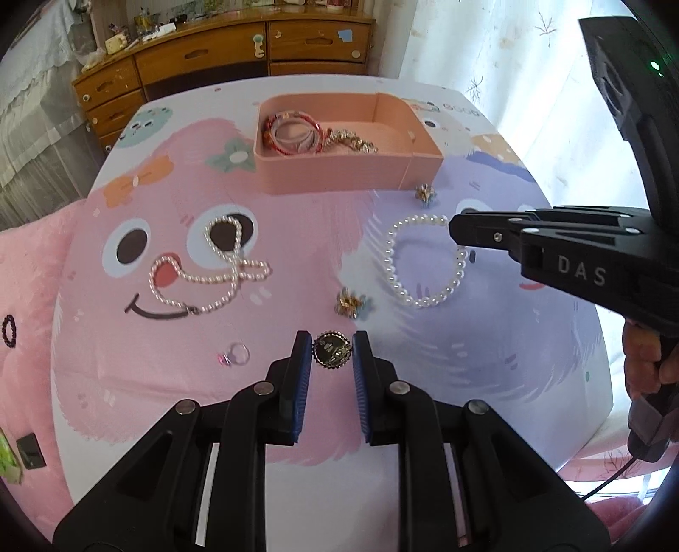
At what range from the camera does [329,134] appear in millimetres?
270

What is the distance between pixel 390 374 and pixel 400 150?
0.274m

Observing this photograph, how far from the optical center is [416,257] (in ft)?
0.728

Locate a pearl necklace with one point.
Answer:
(212, 281)

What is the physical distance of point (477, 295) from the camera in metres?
0.211

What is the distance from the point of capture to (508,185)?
29.0 cm

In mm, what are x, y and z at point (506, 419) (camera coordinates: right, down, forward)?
(149, 132, 160)

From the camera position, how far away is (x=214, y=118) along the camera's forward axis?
0.301m

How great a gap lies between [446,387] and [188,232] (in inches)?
10.16

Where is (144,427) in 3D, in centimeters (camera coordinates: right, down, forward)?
(-14.8, 12.6, 13.4)

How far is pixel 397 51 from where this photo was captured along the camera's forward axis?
1.591 feet

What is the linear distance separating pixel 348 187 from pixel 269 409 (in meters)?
0.215

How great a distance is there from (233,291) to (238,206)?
87 millimetres

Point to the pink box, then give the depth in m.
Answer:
(339, 170), 0.224 m

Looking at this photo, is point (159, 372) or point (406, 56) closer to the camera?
point (159, 372)

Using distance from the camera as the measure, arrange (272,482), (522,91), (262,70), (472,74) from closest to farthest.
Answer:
(272,482)
(522,91)
(472,74)
(262,70)

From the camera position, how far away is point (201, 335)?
0.576ft

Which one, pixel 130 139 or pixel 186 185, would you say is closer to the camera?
pixel 186 185

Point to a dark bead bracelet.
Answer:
(9, 330)

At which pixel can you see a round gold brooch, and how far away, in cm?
(332,351), 12.3 cm

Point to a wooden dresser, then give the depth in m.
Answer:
(220, 55), 0.594 m

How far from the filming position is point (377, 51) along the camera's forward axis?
62.6 centimetres

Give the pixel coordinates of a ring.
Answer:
(236, 354)
